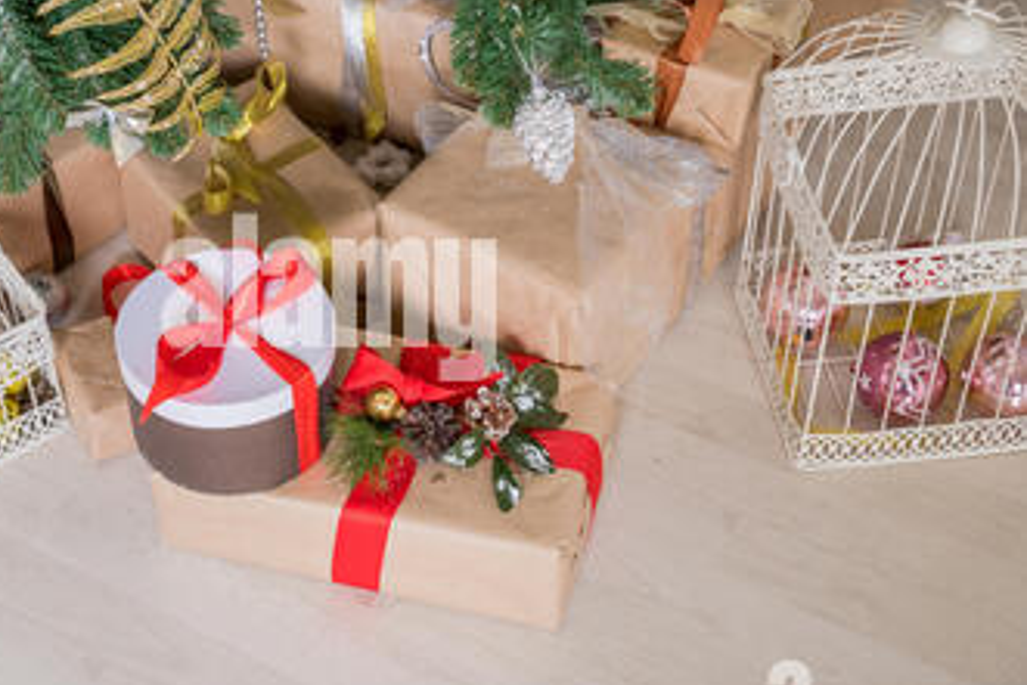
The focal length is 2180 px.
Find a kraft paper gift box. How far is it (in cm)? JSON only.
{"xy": [420, 531], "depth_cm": 170.0}
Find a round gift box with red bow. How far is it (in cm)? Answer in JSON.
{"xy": [228, 367], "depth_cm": 168.9}
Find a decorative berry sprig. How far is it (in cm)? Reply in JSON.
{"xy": [451, 429], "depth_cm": 172.5}
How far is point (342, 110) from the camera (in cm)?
207.3
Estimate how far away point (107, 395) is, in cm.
183.5
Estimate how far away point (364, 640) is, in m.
1.746
